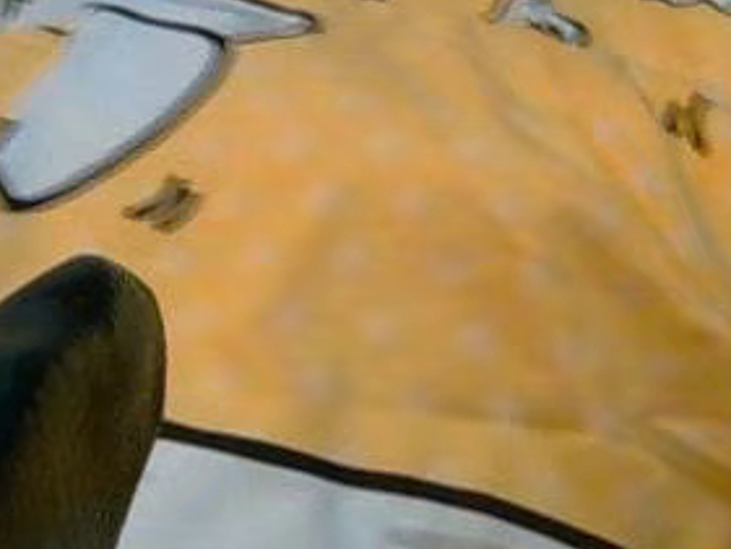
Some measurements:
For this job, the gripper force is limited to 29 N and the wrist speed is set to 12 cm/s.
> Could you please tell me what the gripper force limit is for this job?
29 N
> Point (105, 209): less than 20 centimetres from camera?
nope
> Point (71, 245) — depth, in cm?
34.8
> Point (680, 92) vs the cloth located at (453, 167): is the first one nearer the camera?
nope
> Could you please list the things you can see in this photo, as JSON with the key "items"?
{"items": ["yellow-orange printed fabric with faint pale dots", "white printed shapes with dark outlines", "small brown printed marks", "dark rounded object at the left edge"]}
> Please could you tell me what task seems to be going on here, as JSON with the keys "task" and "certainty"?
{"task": "possibly handling or moving over a piece of printed fabric, though no grasp is visible", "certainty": "low"}
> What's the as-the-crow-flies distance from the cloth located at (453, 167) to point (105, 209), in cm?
11.7
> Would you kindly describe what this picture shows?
It is a slightly blurry close-up of a wrinkled yellow-orange fabric printed with white, dark-outlined shapes and small brown marks, with a dark rounded tip at the lower left that is probably a gripper finger.
